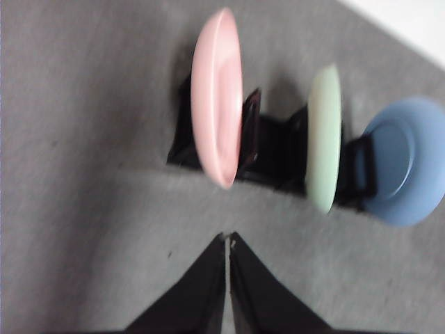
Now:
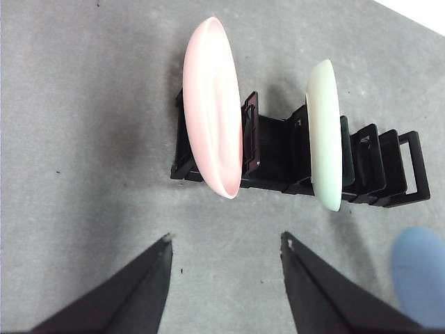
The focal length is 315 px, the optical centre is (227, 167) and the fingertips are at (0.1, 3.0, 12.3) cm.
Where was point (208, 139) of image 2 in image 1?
[212, 129]
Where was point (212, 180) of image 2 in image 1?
[211, 169]
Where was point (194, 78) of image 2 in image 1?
[203, 68]
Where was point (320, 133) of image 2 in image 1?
[319, 134]
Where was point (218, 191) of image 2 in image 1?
[215, 180]
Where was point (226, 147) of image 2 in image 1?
[225, 138]
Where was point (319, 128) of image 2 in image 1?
[319, 129]
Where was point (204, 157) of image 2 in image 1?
[206, 146]
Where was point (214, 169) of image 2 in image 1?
[214, 158]
